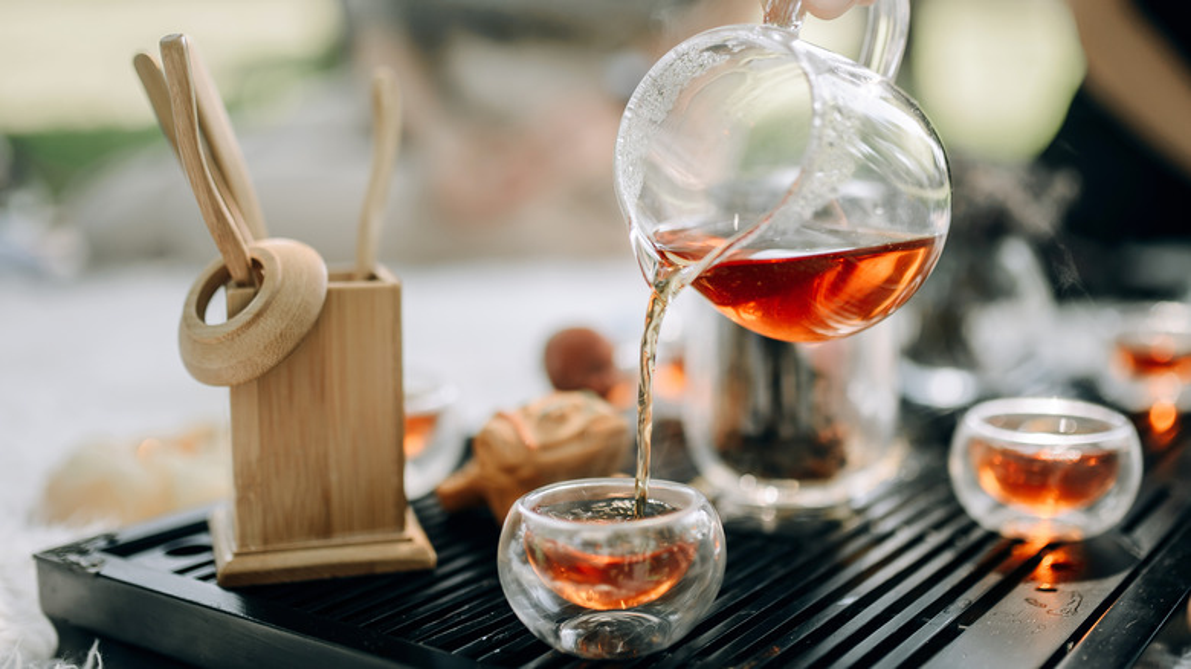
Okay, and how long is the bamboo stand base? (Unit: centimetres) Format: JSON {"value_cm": 7.1}
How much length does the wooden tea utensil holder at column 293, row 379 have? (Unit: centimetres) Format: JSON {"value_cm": 18.3}
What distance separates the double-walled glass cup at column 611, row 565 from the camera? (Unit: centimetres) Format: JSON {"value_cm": 44.1}
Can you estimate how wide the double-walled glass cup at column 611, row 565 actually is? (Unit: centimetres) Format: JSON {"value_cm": 6.4}
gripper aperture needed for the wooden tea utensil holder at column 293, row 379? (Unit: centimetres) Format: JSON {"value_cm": 5.6}
